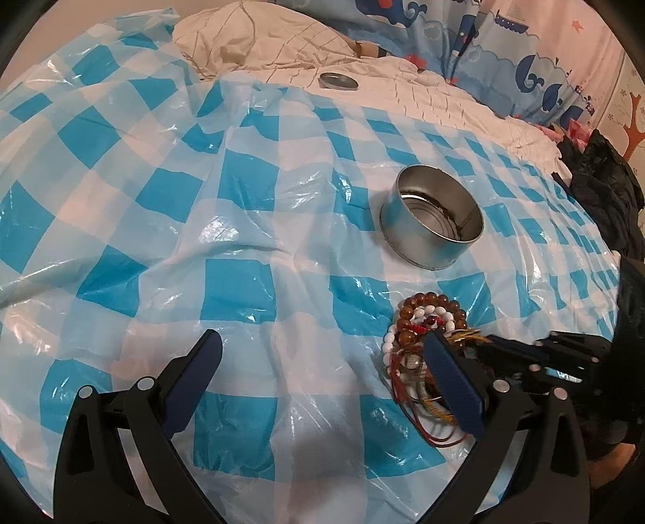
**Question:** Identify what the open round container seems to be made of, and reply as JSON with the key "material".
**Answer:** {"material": "metal"}

**Question:** Seen from the camera, which is farther off, the blue-and-white checked plastic sheet at pixel <242, 282> or the cream quilt at pixel <423, 97>?
**Answer:** The cream quilt

**Question:** which is deeper the spot at <388, 424> or the spot at <491, 237>
**Answer:** The spot at <491, 237>

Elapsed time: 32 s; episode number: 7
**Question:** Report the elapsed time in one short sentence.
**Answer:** The elapsed time is 32 s.

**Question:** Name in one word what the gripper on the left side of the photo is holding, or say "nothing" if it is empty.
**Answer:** Nothing

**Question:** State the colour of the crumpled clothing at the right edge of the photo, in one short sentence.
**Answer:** The crumpled clothing is black.

**Question:** Tell me if the spot at <257, 267> is farther away than the spot at <475, 167>. (yes/no)
**Answer:** No

**Question:** Please compute the straight-line distance between the spot at <203, 459> and the blue-and-white checked plastic sheet at pixel <242, 282>. Roughly is fine.
**Answer:** 5 inches

